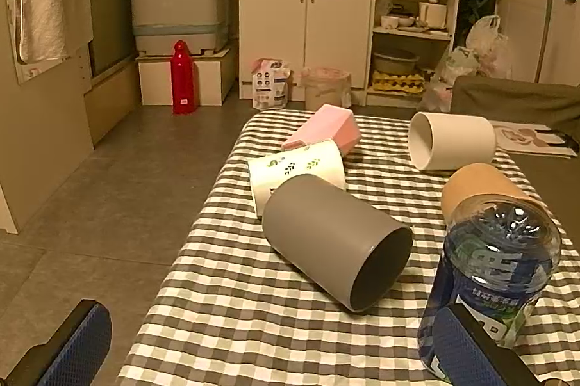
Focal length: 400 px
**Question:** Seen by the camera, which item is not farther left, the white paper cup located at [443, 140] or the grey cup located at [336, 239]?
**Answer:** the white paper cup

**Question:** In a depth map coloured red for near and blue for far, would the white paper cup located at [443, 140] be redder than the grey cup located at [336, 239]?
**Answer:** no

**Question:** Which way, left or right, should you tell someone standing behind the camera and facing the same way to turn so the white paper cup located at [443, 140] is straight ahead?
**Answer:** right

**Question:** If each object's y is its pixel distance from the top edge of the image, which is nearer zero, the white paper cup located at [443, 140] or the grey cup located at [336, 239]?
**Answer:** the white paper cup

